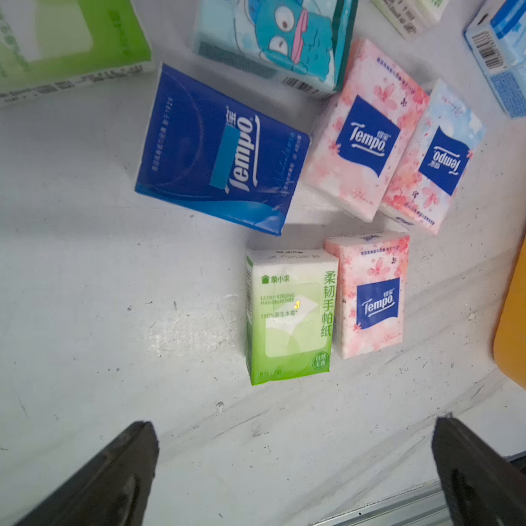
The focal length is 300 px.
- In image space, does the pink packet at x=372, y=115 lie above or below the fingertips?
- above
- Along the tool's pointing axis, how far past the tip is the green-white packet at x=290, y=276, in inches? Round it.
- 3 inches
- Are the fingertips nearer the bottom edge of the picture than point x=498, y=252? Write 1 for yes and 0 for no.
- 1
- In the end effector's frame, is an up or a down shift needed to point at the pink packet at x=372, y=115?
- up
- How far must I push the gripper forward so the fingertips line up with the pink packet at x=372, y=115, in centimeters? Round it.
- 10 centimeters
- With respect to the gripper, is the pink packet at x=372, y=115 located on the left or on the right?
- right
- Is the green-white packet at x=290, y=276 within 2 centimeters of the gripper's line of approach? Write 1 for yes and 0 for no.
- 1
